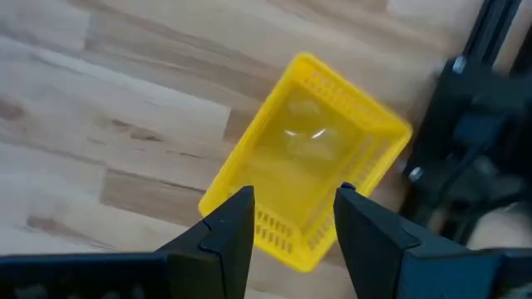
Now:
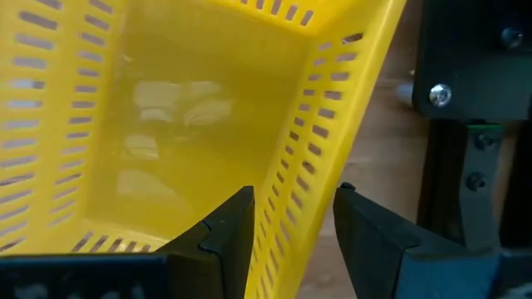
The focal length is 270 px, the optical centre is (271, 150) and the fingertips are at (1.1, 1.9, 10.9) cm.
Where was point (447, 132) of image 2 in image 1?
[415, 193]
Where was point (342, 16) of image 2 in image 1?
[383, 131]
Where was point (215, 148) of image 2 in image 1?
[302, 169]
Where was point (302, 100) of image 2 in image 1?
[352, 160]
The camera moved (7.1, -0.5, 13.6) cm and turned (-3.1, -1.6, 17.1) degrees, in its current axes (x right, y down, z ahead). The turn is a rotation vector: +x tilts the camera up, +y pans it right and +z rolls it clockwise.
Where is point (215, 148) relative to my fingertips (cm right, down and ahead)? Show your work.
Match in image 1: (302, 169)
Lens distortion: small
With the camera's turn undone = (302, 169) rotated by (3.1, 1.6, -17.1) degrees = (312, 144)
Disparity in x = 312 - 215 = 97 px
Pixels from centre = 312 - 271 = 41 px
Depth = (focal length * move right - pixels from centre * move ahead) / disparity = (270 * 7.1 - 41 * 13.6) / 97 = (1917 - 557.6) / 97 = 1359.4 / 97 = 14.0 cm
Right of the camera = (x - centre x) * depth / focal length = (215 - 271) * 14.0 / 270 = -2.9 cm
Down from the camera = (y - centre y) * depth / focal length = (148 - 150) * 14.0 / 270 = -0.1 cm
Offset = (right, down, depth) - fingertips = (-2.9, -0.1, 14.0) - (1.1, 1.9, 10.9) = (-4.0, -2.0, 3.1) cm
Between the fingers? no
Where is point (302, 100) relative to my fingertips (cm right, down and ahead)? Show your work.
Match in image 1: (352, 160)
Lens distortion: small
With the camera's turn undone = (352, 160) rotated by (3.1, 1.6, -17.1) degrees = (358, 120)
Disparity in x = 358 - 302 = 56 px
Pixels from centre = 358 - 271 = 87 px
Depth = (focal length * move right - pixels from centre * move ahead) / disparity = (270 * 7.1 - 87 * 13.6) / 56 = (1917 - 1183.2) / 56 = 733.8 / 56 = 13.1 cm
Right of the camera = (x - centre x) * depth / focal length = (302 - 271) * 13.1 / 270 = 1.5 cm
Down from the camera = (y - centre y) * depth / focal length = (100 - 150) * 13.1 / 270 = -2.4 cm
Offset = (right, down, depth) - fingertips = (1.5, -2.4, 13.1) - (1.1, 1.9, 10.9) = (0.4, -4.3, 2.2) cm
Between the fingers? no
